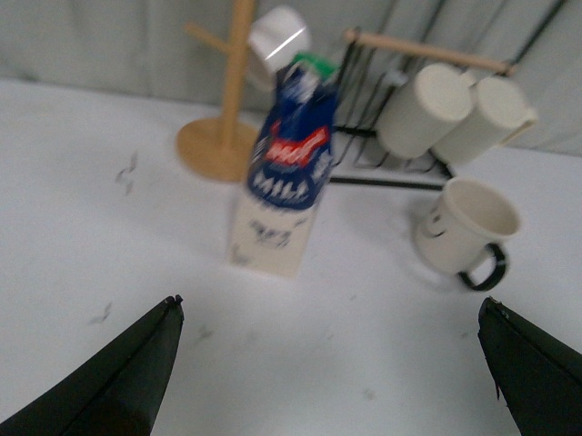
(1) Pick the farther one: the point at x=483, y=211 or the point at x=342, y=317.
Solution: the point at x=483, y=211
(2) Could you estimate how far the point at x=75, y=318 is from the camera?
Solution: roughly 30.7 cm
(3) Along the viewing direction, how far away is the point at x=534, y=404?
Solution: roughly 8.0 cm
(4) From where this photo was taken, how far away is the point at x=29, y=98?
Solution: roughly 47.4 cm
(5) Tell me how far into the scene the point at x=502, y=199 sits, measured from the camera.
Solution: roughly 42.4 cm
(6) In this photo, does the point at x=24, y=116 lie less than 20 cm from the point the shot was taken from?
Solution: no
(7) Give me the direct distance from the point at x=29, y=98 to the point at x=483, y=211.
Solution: roughly 60.2 cm
